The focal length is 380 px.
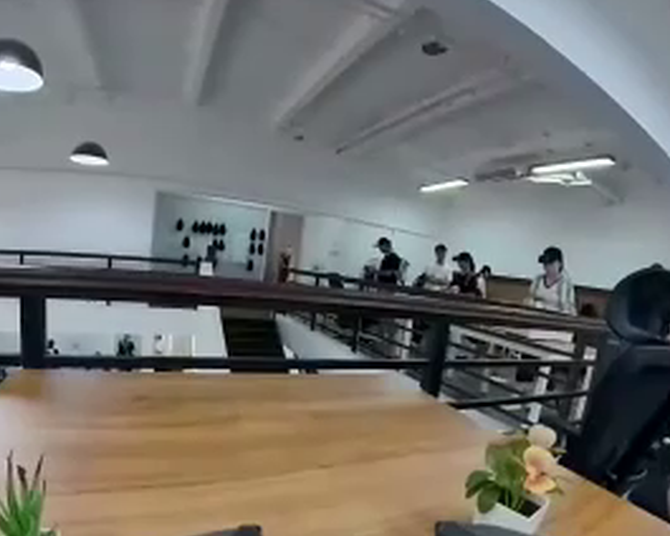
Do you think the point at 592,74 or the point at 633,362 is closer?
the point at 633,362

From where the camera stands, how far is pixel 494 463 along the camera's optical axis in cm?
36.7

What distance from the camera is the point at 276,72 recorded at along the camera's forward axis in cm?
447.3

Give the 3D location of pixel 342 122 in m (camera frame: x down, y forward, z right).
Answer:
(-2.068, 5.403, 0.101)

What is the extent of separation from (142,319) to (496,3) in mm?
5159

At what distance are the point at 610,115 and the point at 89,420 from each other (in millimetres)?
2505

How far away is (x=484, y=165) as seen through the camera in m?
5.324

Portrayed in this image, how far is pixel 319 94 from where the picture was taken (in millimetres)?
4753

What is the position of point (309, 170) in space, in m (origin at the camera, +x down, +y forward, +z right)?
(-1.536, 6.049, -0.395)

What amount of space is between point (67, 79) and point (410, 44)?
4.071 metres

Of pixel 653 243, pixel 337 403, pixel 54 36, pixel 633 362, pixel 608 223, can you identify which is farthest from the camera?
pixel 608 223

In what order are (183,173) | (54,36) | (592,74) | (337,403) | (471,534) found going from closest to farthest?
(471,534), (337,403), (592,74), (54,36), (183,173)

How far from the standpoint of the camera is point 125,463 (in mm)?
429

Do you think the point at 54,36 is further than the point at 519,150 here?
No

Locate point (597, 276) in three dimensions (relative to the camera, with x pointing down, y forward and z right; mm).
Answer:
(1, 4391, 3394)

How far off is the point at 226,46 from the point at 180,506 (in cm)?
468.1

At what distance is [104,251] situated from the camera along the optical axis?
5.060 metres

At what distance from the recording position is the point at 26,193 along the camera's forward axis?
4.547 meters

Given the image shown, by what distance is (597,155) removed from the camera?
3968mm

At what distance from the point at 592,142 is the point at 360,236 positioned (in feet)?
11.384

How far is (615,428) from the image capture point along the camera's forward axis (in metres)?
0.620

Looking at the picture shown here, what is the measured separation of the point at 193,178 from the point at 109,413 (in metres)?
5.371

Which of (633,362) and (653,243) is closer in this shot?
(633,362)
